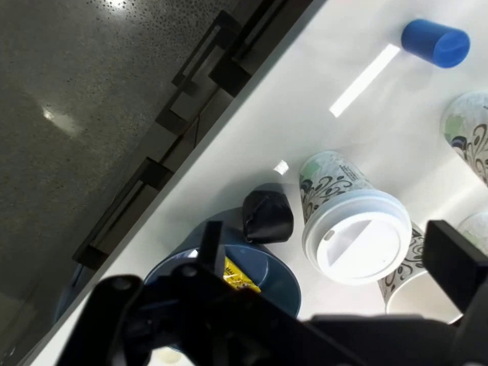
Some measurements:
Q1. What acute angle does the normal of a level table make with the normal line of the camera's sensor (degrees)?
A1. 31°.

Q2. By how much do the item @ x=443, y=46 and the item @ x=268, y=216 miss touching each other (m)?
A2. 0.174 m.

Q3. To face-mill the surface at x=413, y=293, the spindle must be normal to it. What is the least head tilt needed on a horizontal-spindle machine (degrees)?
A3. 78°.

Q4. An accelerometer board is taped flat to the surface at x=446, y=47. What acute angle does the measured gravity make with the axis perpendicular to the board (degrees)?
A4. 6°.

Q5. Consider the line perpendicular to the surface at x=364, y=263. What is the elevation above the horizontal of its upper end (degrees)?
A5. 88°.

